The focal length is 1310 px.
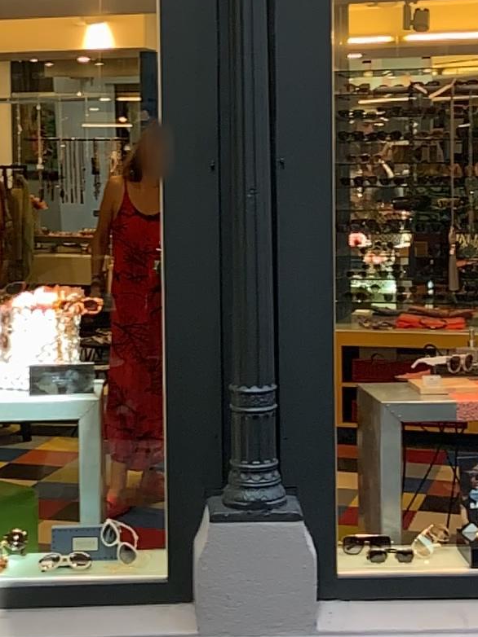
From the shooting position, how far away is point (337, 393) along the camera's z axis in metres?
3.84

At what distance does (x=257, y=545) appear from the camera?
3.40 meters

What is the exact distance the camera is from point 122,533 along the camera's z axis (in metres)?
3.75

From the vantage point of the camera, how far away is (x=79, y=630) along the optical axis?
11.1 feet

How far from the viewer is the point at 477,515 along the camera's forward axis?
3785 millimetres

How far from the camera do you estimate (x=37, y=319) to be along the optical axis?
4009mm

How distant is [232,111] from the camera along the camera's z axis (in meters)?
3.33

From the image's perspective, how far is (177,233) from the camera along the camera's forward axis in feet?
11.1

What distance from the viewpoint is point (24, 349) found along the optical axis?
13.1 ft
